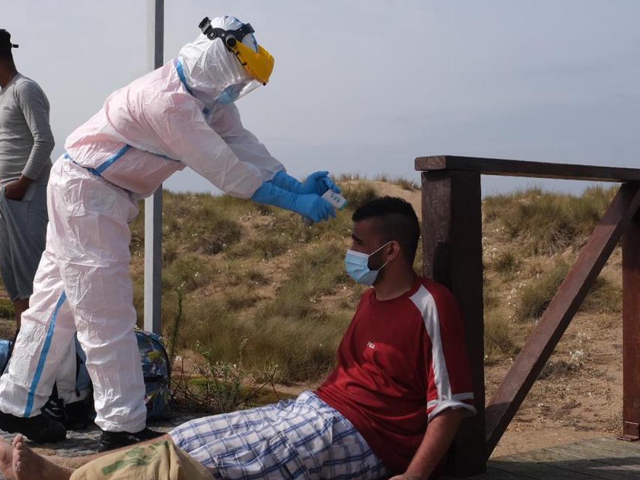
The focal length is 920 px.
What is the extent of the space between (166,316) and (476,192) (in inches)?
292

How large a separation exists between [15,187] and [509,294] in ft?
28.4

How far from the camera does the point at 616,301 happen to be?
10965 mm

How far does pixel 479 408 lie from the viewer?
3.60 meters

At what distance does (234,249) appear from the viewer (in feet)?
58.7

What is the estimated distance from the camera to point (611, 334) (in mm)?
9928

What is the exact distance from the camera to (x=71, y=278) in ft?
11.8

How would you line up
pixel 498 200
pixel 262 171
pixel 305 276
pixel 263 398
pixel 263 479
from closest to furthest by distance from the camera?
pixel 263 479 < pixel 262 171 < pixel 263 398 < pixel 305 276 < pixel 498 200

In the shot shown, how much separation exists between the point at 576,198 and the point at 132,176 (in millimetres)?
13956

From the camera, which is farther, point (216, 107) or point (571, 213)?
point (571, 213)

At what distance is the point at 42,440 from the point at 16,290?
140cm

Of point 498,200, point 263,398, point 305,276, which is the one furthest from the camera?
point 498,200

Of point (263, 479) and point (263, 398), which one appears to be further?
point (263, 398)

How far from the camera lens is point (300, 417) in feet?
10.9

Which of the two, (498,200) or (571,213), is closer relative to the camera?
(571,213)

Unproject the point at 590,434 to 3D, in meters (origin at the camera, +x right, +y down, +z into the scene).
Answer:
(1.88, 1.35, 6.50)

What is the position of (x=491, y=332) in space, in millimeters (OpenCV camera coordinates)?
(1792, 970, 9709)

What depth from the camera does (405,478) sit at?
3.11m

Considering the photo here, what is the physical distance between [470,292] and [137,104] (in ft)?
4.84

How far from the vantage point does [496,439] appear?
3.66 meters

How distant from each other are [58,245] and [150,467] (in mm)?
1190

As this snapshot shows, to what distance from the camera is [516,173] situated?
147 inches

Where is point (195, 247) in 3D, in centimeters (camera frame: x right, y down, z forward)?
(-253, 16, 1854)
